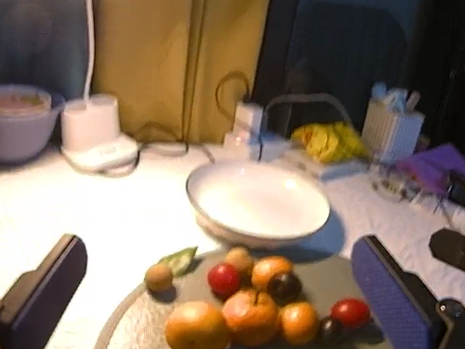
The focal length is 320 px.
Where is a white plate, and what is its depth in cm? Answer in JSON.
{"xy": [249, 204], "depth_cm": 39.8}
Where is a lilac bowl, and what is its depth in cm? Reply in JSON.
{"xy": [17, 138], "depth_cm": 35.0}
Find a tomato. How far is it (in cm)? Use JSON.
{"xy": [354, 312], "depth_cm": 21.7}
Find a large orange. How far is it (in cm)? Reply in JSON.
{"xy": [197, 333], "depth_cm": 17.7}
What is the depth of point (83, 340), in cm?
18.5
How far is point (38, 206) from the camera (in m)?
0.32
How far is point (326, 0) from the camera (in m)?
0.60
